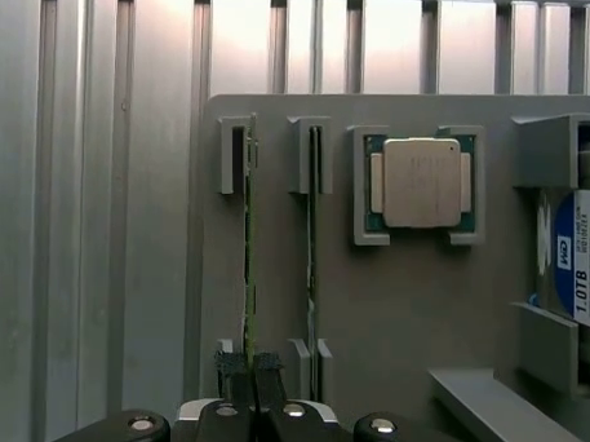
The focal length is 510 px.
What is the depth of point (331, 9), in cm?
26.7
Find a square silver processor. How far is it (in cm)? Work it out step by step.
Location: (421, 167)
Edge pixels: (422, 138), (422, 228)
Span in the image = 228 - 138 = 90 px
Physical span ≈ 4.3 cm
Depth = focal length · physical span / span in the image = 510 · 4.3 / 90 = 24.4 cm
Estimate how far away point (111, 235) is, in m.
0.264
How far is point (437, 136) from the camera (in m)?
0.257
